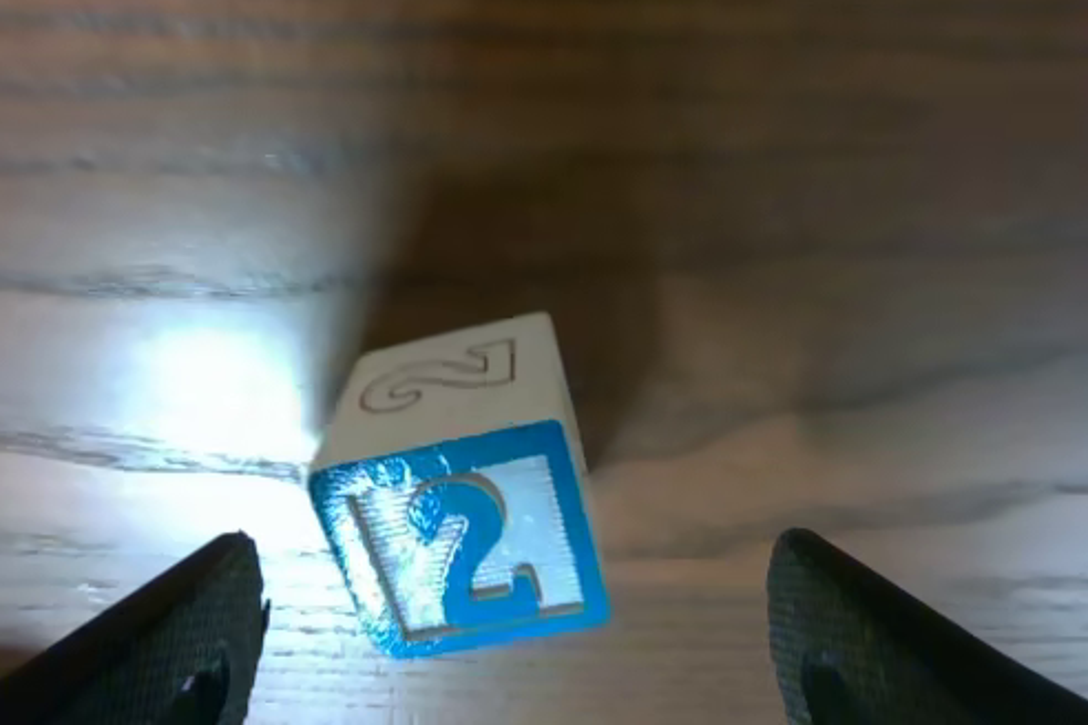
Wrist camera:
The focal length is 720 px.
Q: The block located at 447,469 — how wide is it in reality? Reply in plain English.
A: In reality, the block located at 447,469 is 1.2 in wide.
